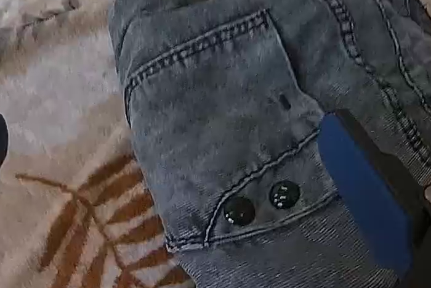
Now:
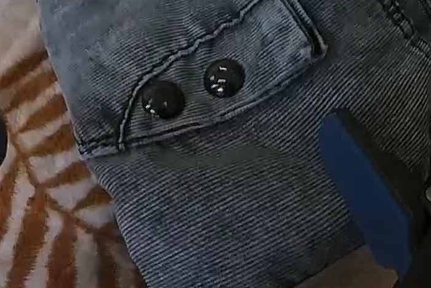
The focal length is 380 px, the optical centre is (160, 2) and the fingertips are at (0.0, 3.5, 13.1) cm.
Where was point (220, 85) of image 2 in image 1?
[281, 200]
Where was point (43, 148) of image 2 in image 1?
[128, 238]
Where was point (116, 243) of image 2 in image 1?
out of view
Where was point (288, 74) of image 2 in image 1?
[332, 193]
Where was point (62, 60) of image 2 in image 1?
[156, 175]
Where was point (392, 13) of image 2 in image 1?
[413, 142]
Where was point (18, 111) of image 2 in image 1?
[105, 206]
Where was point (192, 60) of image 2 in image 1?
[261, 180]
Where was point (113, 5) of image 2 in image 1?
[198, 133]
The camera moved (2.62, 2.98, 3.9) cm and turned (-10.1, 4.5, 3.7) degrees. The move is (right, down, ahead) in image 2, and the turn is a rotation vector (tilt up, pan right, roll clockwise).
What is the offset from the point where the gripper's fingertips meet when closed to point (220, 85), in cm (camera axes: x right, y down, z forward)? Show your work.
Match in image 1: (281, 200)
Lens distortion: too large to triangulate
Depth ≈ 12.1 cm
Right of the camera = (x − centre x) × depth ÷ focal length = (220 − 160) × 12.1 ÷ 380 = 1.9 cm
Down from the camera = (y − centre y) × depth ÷ focal length = (85 − 2) × 12.1 ÷ 380 = 2.6 cm
Offset = (right, down, depth) − fingertips = (1.9, 2.6, 12.1) − (0.0, 3.5, 13.1) = (1.9, -0.9, -1.0) cm
Between the fingers? yes
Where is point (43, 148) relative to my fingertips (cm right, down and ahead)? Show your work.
Match in image 1: (128, 238)
Lens distortion: too large to triangulate
Depth ≈ 14.8 cm
Right of the camera ≈ -5.0 cm
Down from the camera ≈ 6.2 cm
Offset = (right, down, depth) − fingertips = (-5.0, 6.2, 14.8) − (0.0, 3.5, 13.1) = (-5.0, 2.7, 1.7) cm
Between the fingers? no
